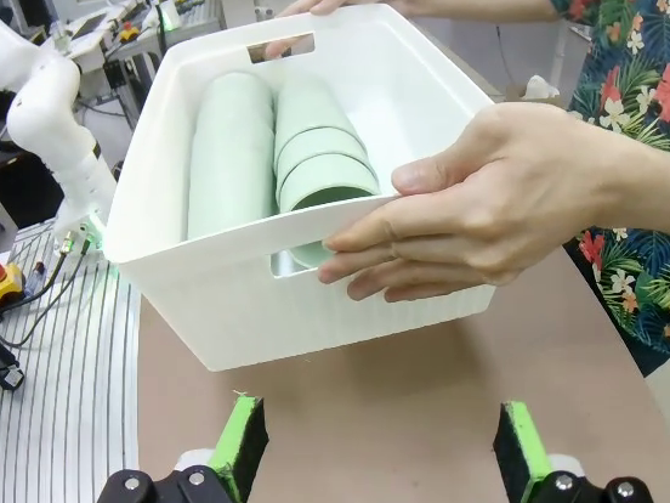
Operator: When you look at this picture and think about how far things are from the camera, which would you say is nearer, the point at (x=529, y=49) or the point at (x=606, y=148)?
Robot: The point at (x=606, y=148).
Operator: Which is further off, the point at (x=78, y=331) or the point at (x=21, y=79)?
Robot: The point at (x=78, y=331).
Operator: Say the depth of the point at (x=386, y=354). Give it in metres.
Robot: 0.493 metres.
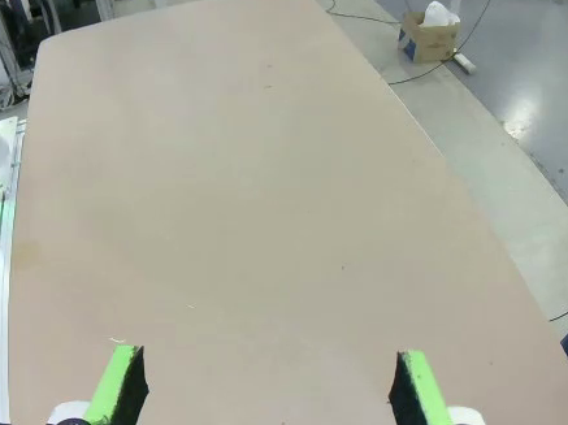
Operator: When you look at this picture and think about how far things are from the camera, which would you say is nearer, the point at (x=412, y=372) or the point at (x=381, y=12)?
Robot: The point at (x=412, y=372).
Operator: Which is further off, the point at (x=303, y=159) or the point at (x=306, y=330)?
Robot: The point at (x=303, y=159).
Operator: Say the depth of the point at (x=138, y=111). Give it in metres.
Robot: 0.708 metres.
